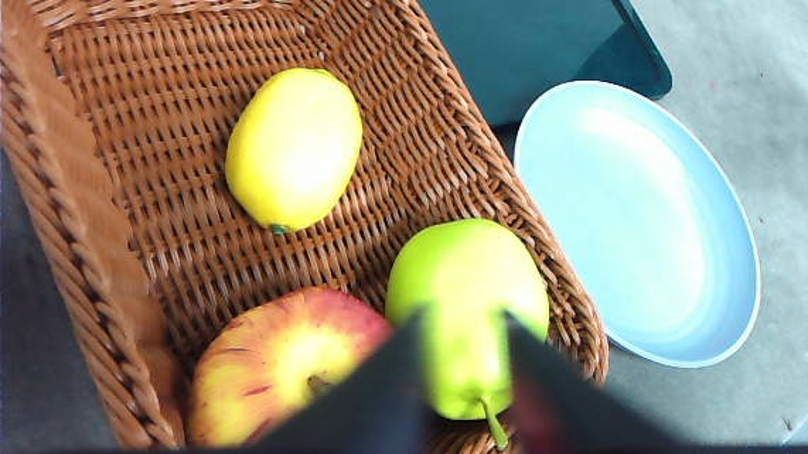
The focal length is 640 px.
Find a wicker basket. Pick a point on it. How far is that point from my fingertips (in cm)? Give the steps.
Where the fingertips would meet: at (468, 347), depth ≈ 12.3 cm
Wicker basket: at (87, 279), depth ≈ 20.6 cm
Forward = object depth − fingertip depth = 20.6 − 12.3 = 8.3 cm
Right of the fingertips ≈ -12.1 cm
Down from the fingertips ≈ -0.2 cm
Total distance = √(forward² + right² + down²) = √(8.3² + (-12.1)² + (-0.2)²) = 14.7 cm
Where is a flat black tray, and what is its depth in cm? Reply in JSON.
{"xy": [525, 9], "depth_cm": 48.3}
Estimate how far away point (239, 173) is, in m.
0.270
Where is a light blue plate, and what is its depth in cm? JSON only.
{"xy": [637, 221], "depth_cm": 43.9}
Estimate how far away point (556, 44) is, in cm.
48.3
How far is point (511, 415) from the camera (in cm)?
10.2
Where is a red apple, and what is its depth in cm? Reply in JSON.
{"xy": [276, 364], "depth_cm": 21.1}
